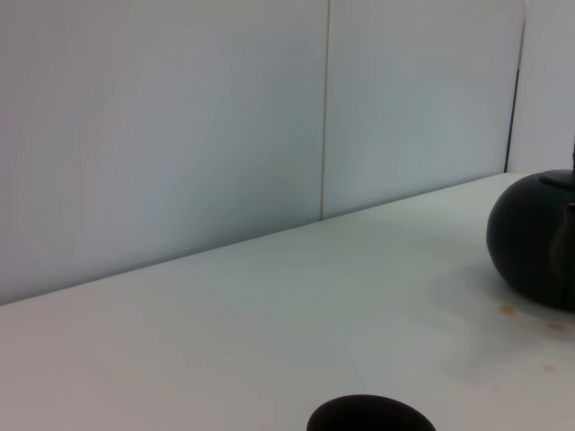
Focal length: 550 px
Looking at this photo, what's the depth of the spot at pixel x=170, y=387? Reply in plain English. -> That's 300 mm.
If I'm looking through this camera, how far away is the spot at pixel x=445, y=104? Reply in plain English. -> Depth: 727 mm.
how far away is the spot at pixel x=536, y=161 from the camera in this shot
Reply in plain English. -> Depth: 842 mm.
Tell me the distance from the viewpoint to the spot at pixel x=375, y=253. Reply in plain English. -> That's 510 mm.
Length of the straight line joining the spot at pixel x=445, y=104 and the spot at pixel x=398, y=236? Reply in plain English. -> My estimate is 257 mm.
